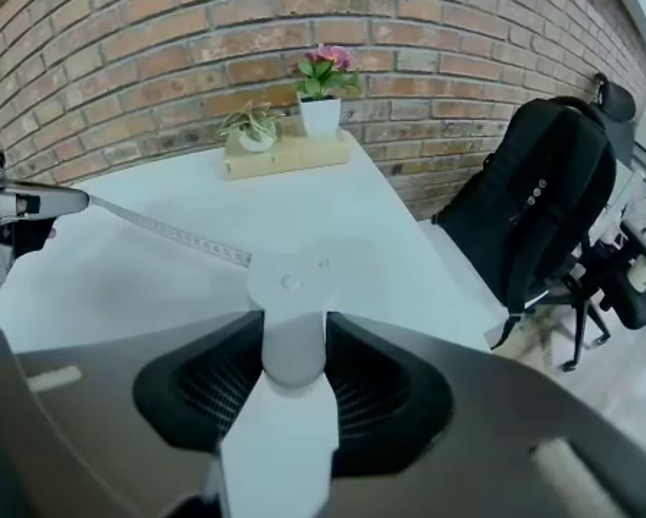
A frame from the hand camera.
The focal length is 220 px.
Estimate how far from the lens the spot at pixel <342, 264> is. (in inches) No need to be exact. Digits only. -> 10
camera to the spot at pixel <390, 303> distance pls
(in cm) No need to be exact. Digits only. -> 23
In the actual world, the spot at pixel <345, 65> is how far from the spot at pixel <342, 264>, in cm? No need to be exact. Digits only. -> 29
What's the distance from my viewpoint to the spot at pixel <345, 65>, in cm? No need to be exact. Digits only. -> 24
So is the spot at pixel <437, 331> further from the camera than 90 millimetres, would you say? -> Yes
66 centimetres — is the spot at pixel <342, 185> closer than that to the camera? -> Yes
